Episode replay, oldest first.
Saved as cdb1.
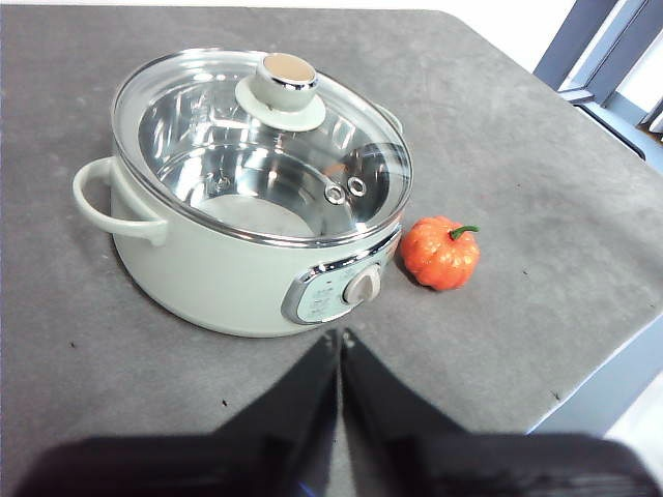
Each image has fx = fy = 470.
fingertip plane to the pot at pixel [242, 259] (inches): 7
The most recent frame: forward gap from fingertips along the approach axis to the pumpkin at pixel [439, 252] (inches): 13
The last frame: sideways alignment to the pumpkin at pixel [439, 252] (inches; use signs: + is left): -4
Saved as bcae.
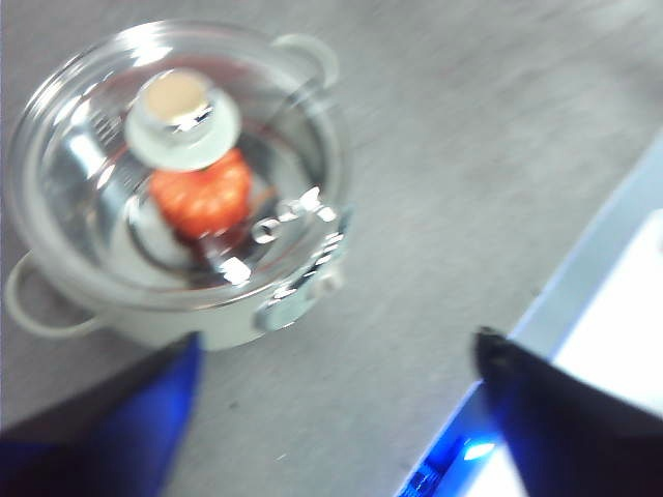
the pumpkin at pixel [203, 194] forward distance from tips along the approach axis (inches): 10
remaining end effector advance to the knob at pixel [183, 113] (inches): 8
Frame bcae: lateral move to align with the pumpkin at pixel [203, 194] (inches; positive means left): +4
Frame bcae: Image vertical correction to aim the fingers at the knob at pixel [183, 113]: up
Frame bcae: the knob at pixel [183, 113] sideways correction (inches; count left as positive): +4
